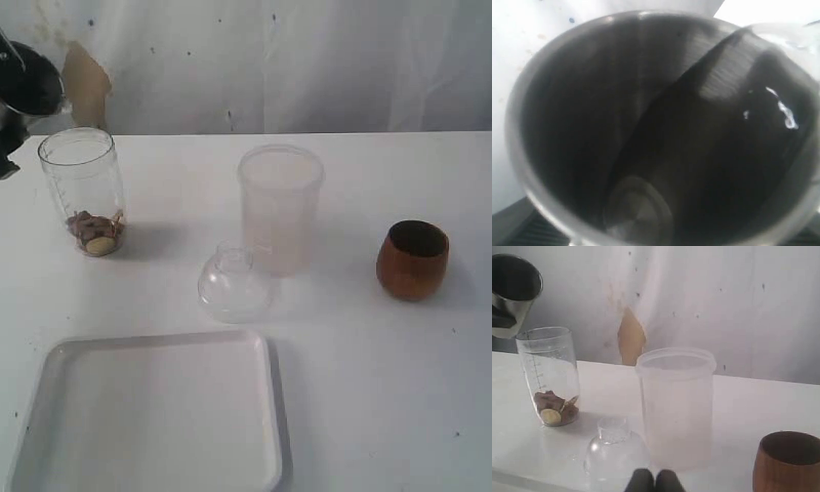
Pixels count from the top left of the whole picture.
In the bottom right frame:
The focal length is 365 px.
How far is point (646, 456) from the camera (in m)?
0.508
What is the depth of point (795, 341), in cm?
80.6
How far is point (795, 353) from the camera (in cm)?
81.7
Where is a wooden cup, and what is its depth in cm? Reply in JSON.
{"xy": [792, 477], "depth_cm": 35.0}
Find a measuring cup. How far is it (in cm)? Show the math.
Pixel: (550, 375)
Endpoints: (541, 328), (561, 425)
Apparent size = sqrt((561 - 541)^2 + (425 - 328)^2) = 99 px
Real size: about 16.0 cm
Distance = focal length * real size / apparent size = 365 * 16.0 / 99 = 59.0 cm
